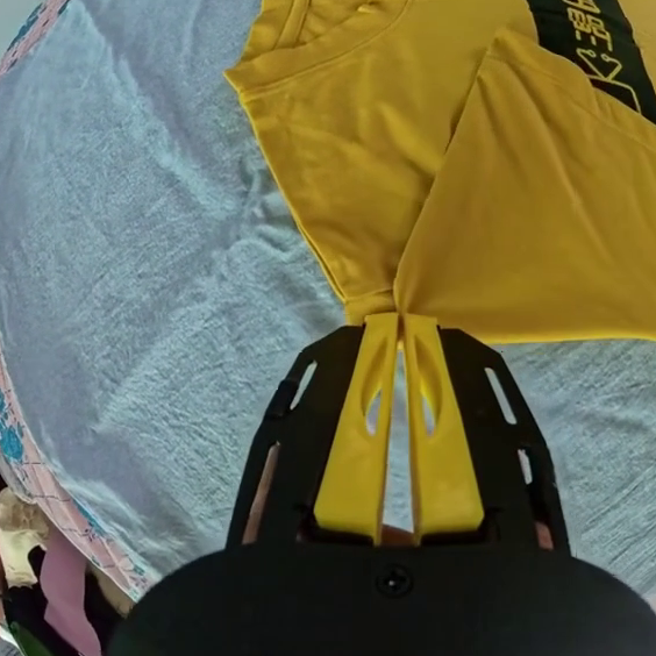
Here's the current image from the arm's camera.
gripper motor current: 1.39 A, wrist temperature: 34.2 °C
What is the direct line distance between the pale blue-grey bedsheet at 157,222 and the spot at pixel 301,321, in inches? Use a full sentence. Taking depth into account, the pale blue-grey bedsheet at 157,222 and the spot at pixel 301,321 are 5.4 inches apart.
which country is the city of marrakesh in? marrakesh is in morocco.
distance from camera to the spot at pixel 301,321, in inches? Use a full sentence. The z-distance from the camera to the spot at pixel 301,321 is 8.3 inches.
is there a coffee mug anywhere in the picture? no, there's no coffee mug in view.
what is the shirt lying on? a pale blue-grey cloth
Depth to the pale blue-grey bedsheet at 157,222, please. Answer in inches. Use a full sentence. Seen from the camera, the pale blue-grey bedsheet at 157,222 lies at a depth of 9.0 inches.
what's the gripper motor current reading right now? the gripper motor current is 1.39 A.
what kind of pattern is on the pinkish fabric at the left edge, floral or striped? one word floral
